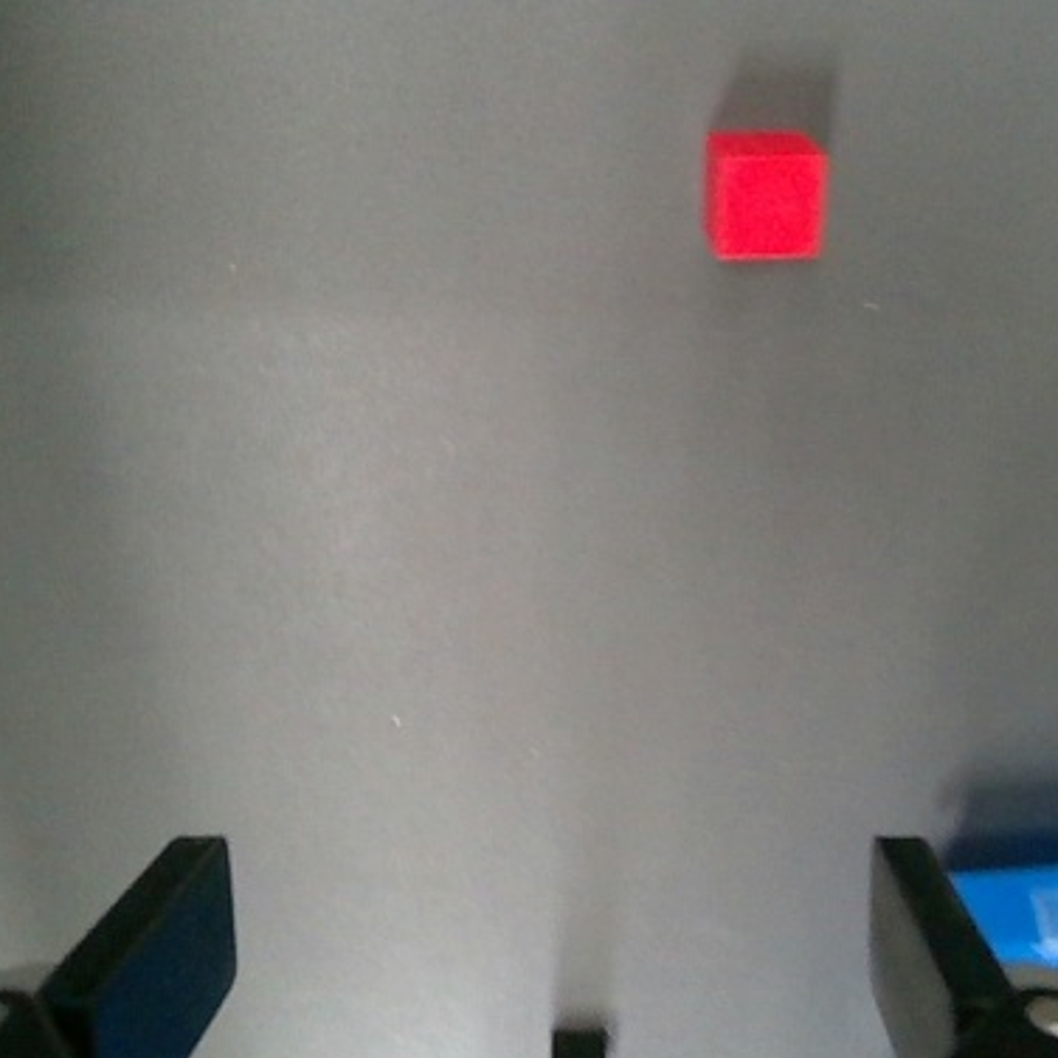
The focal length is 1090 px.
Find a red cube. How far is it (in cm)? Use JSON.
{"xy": [766, 173], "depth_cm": 36.1}
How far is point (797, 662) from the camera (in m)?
0.52
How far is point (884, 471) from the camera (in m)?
0.47
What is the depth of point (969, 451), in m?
0.47
